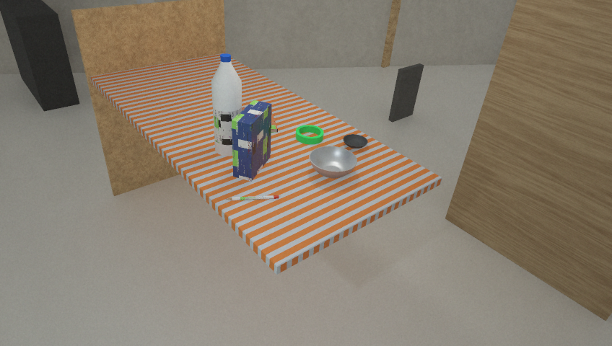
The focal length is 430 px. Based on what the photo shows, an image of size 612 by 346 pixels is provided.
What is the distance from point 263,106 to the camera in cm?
123.6

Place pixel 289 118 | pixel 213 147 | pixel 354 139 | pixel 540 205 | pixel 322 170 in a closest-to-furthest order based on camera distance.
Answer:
pixel 322 170
pixel 213 147
pixel 354 139
pixel 289 118
pixel 540 205

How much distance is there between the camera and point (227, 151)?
4.396 ft

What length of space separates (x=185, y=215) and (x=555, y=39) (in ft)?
5.611

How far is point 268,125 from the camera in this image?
49.91 inches

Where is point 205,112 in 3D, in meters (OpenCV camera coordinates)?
(-0.376, -0.225, 1.586)

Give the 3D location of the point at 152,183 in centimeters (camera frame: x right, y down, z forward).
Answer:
(-80.9, 5.5, 224.3)

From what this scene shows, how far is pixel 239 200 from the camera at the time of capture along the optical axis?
1162mm

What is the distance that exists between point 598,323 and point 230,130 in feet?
5.311

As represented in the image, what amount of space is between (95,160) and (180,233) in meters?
0.829

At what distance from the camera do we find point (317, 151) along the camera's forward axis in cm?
132.9

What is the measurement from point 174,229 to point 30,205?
72.0 cm

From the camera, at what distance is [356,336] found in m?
1.561

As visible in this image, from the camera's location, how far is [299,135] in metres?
1.446

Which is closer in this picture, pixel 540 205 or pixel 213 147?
pixel 213 147

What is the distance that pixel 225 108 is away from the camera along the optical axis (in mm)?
1257

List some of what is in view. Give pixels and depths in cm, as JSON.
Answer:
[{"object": "bowl", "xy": [355, 140], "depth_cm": 147.9}, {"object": "box", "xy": [251, 139], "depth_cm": 116.4}]

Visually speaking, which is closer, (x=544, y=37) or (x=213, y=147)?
(x=213, y=147)
